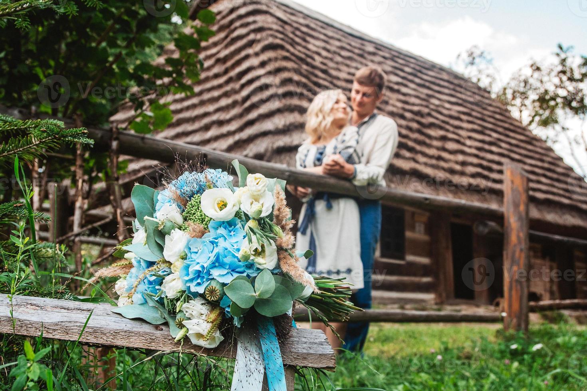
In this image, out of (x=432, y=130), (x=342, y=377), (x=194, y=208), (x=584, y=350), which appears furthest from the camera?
(x=432, y=130)

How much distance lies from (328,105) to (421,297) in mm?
4779

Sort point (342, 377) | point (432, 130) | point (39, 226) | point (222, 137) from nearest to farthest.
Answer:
1. point (342, 377)
2. point (222, 137)
3. point (39, 226)
4. point (432, 130)

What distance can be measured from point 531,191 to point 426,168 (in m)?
2.28

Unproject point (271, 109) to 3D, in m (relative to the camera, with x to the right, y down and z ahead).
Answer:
(-0.21, -0.82, 4.11)

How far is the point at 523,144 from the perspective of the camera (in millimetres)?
7492

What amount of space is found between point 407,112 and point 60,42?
463 cm

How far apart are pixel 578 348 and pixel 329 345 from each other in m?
3.45

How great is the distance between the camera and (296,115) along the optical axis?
4117mm

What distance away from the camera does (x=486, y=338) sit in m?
3.76

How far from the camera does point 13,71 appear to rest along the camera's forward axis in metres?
2.24

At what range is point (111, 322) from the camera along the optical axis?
100 centimetres

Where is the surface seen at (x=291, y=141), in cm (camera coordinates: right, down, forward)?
(-2, -49, 388)

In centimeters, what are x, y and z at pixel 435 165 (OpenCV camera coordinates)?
(185, -39, 561)

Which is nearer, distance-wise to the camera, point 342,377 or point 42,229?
point 342,377

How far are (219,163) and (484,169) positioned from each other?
4812mm

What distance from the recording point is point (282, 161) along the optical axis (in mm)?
3824

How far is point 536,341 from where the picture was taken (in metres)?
3.63

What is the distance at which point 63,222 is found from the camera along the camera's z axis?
112 inches

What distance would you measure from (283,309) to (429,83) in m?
6.90

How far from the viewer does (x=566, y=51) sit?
36.0 feet

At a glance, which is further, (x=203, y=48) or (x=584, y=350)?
(x=203, y=48)

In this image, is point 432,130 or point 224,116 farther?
point 432,130
